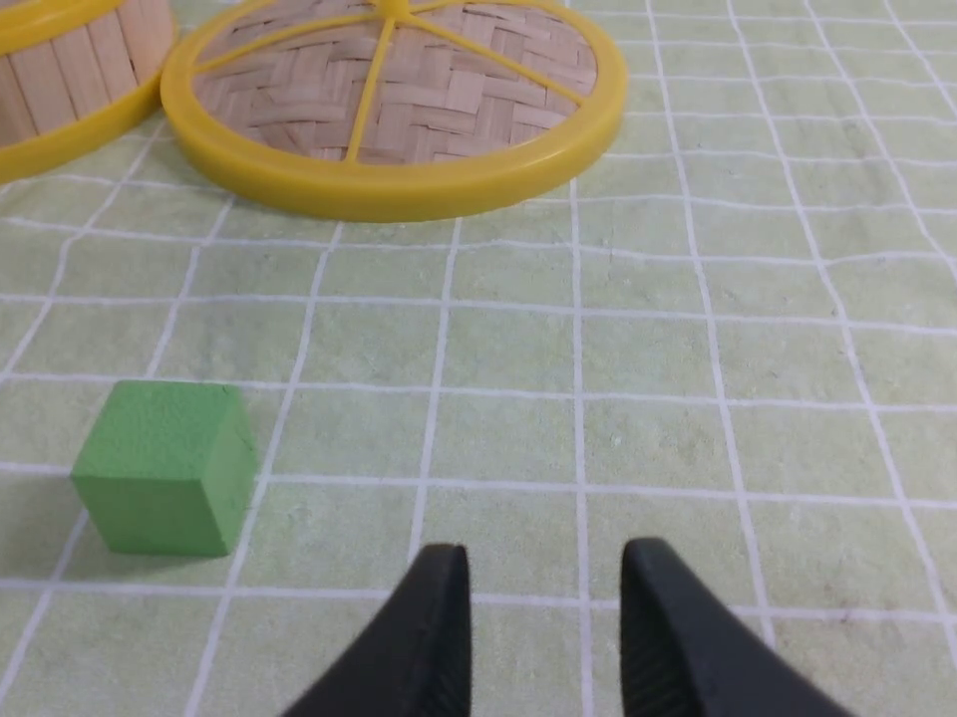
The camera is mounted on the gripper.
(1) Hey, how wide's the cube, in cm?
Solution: 5.1 cm.
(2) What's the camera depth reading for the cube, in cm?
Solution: 23.1 cm.
